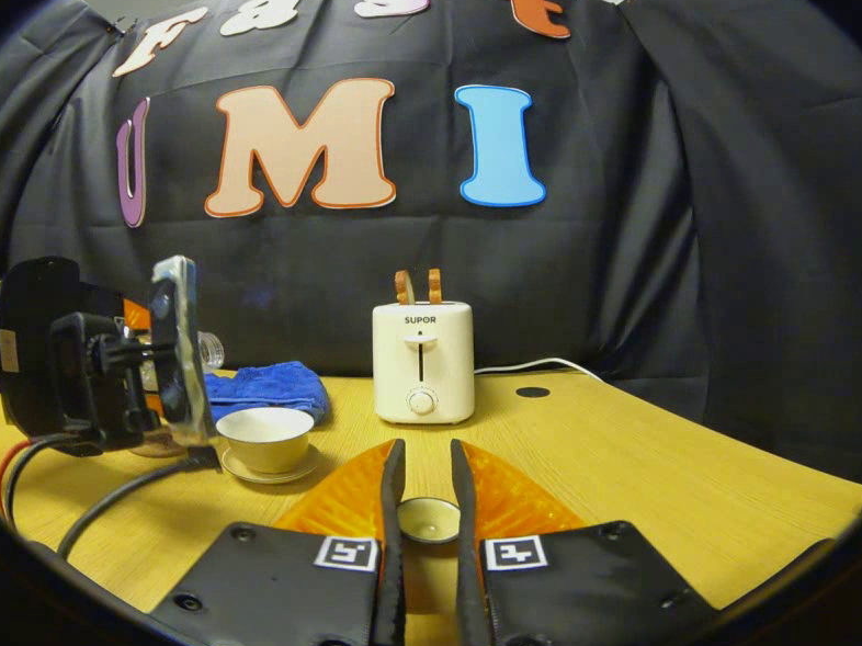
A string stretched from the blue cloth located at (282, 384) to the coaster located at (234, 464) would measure 8.6 inches.
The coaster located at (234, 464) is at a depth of 9.8 inches.
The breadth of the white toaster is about 4.9 inches.
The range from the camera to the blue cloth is 18.2 inches.
